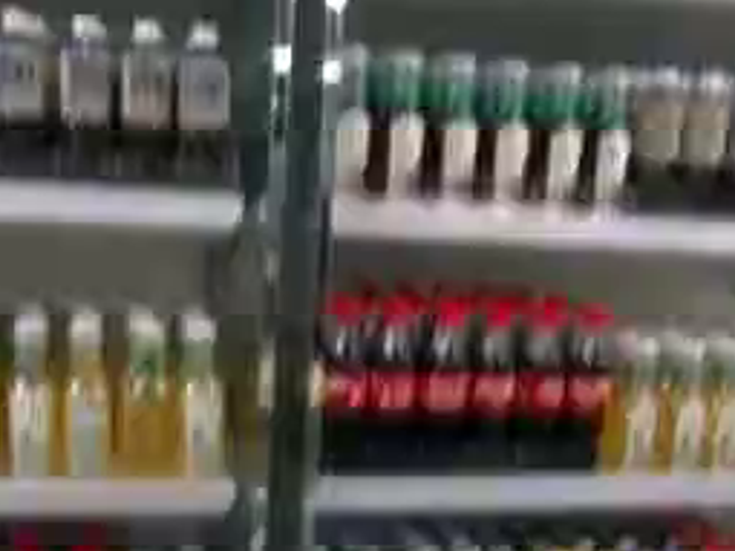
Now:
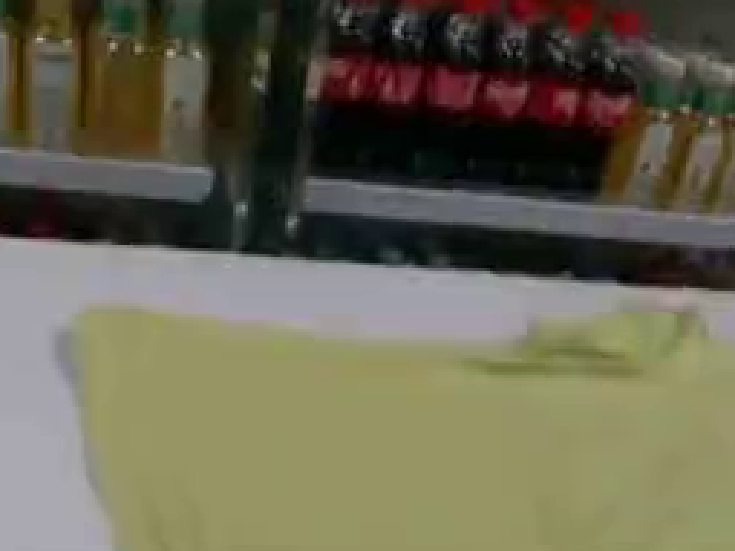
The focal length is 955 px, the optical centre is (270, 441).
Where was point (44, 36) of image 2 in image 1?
[79, 384]
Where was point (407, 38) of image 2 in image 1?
[398, 353]
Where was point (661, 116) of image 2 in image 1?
[643, 393]
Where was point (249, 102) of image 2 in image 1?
[261, 422]
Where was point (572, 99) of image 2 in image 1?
[556, 388]
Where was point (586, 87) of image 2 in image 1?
[568, 376]
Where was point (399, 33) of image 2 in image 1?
[390, 349]
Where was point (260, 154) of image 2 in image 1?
[273, 467]
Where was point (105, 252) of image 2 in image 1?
out of view
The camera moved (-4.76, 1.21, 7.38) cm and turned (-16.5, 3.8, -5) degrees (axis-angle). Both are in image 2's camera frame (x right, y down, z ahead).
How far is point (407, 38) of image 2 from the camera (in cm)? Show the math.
In image 1: (398, 353)
Lens distortion: small
With the camera's turn undone = (398, 353) rotated by (16.5, -3.8, 5) degrees = (361, 72)
Shift in x = 361 - 407 = -46 px
Pixels from centre = 361 - 270 = 91 px
Depth = (focal length × move right - pixels from centre × move ahead) / shift = (955 × (-4.76) - 91 × 7.38) / (-46) = (-4545.8 - 671.58) / (-46) = -5217.38 / (-46) = 113.4 cm
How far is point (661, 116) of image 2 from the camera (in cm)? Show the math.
In image 1: (643, 393)
Lens distortion: small
With the camera's turn undone = (643, 393) rotated by (16.5, -3.8, 5) degrees = (604, 142)
Shift in x = 604 - 661 = -57 px
Pixels from centre = 604 - 270 = 334 px
Depth = (focal length × move right - pixels from centre × move ahead) / shift = (955 × (-4.76) - 334 × 7.38) / (-57) = (-4545.8 - 2464.92) / (-57) = -7010.72 / (-57) = 123.0 cm
